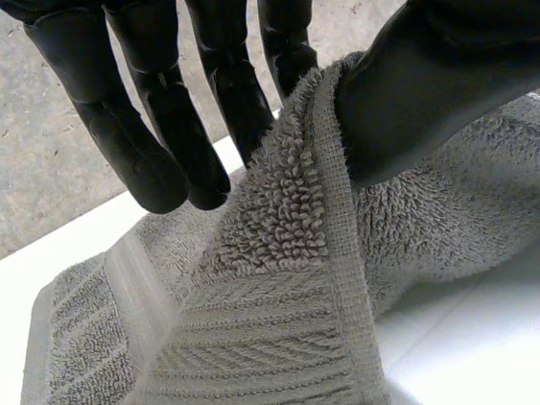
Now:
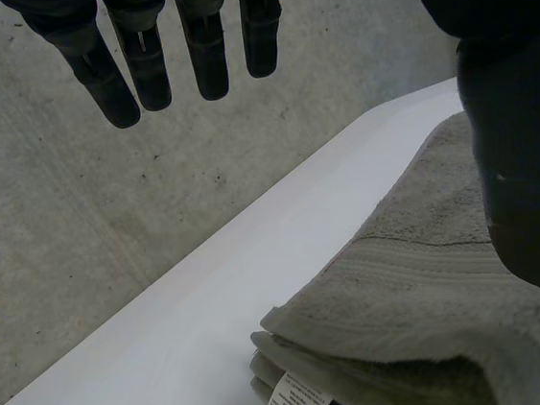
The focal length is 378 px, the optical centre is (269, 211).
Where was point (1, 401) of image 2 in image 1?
[72, 216]
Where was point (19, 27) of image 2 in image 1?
out of view
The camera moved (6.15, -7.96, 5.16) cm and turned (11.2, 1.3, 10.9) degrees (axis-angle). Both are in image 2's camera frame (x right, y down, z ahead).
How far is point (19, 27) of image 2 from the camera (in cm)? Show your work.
In image 1: out of view, so can't triangulate
Depth by eye: about 53.3 cm
